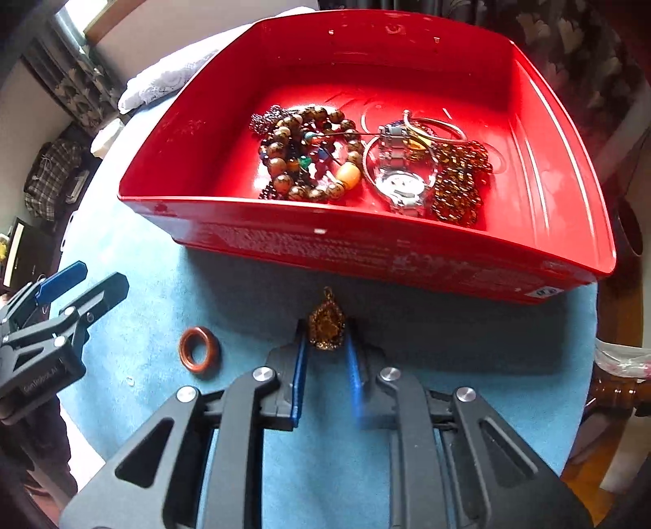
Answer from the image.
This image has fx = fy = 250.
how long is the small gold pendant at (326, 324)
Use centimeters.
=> ~3.3 centimeters
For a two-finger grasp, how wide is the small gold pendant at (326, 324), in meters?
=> ~0.019 meters
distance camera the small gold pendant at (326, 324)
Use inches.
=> ~4.9 inches
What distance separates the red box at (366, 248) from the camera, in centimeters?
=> ~9.4 centimeters
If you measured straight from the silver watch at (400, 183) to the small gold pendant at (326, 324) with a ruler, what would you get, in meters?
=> ~0.089 meters
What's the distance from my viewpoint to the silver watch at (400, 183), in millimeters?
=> ~134 millimeters
